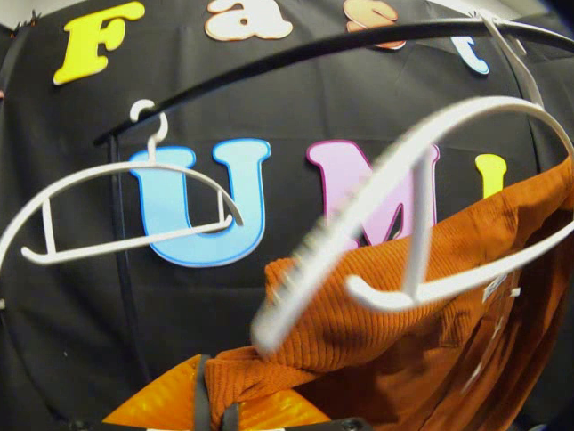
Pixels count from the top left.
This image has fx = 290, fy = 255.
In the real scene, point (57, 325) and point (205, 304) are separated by 45 centimeters, point to point.
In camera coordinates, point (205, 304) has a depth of 62 centimeters.
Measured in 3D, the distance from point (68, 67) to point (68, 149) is 31 centimeters.
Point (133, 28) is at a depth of 56 centimeters.
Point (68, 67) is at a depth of 53 centimeters.
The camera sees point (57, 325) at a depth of 54 centimeters.
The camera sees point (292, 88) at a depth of 62 centimeters.
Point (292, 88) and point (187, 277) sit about 56 centimeters from each other.
